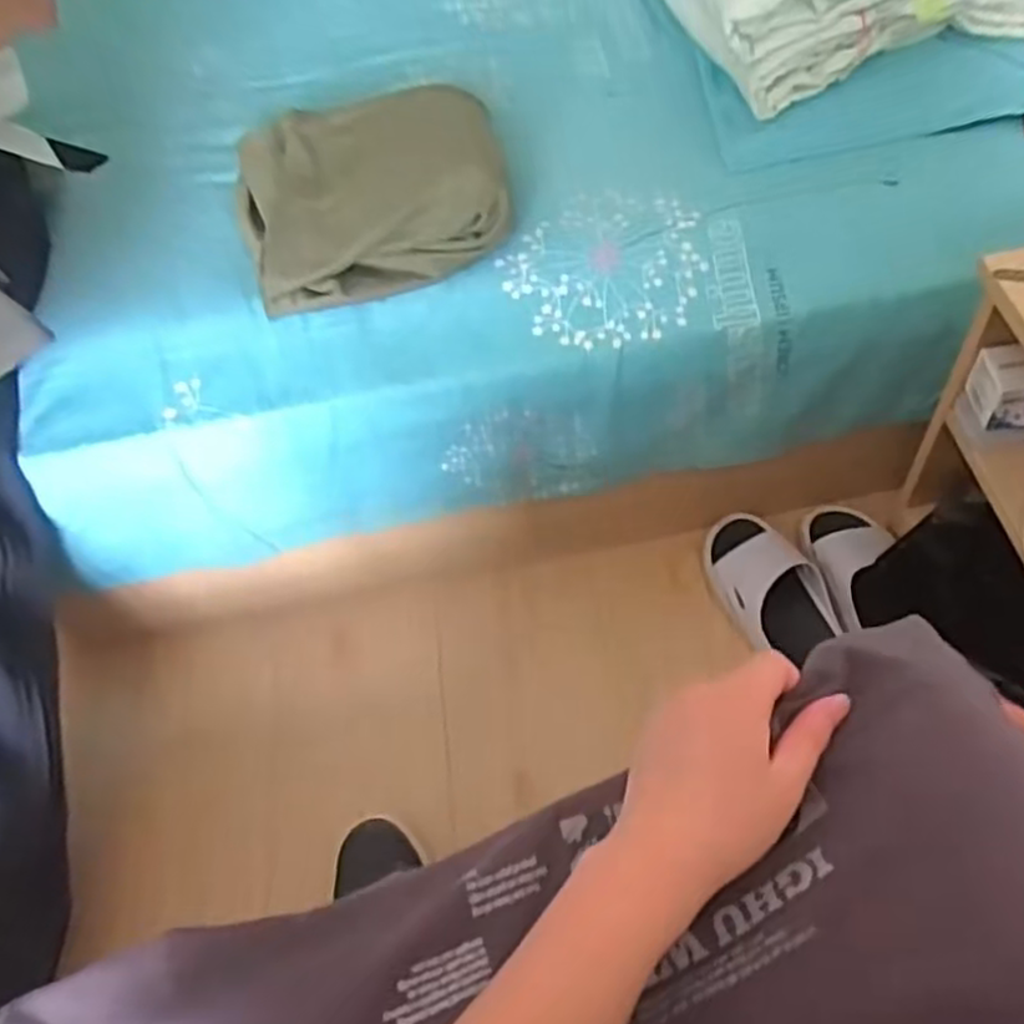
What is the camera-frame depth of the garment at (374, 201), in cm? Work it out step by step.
Opposite edges: (240, 223), (508, 171)
True size parallel to the image plane ~ 28.8 cm
Size in pixels = sqrt((508 - 240)**2 + (223 - 171)**2) = 273 px
Focal length ~ 830 px
Depth = focal length * true size / size in pixels = 830 * 28.8 / 273 = 87.6 cm
